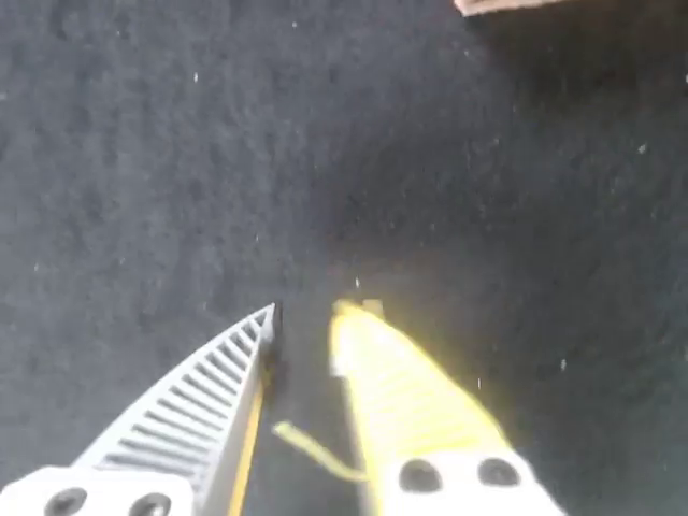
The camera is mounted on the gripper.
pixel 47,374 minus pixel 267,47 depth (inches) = 1.4
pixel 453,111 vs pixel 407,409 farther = pixel 453,111
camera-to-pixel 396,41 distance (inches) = 5.3
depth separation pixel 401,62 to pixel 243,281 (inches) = 0.9
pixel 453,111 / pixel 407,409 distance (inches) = 3.4
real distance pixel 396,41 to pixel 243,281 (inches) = 3.3
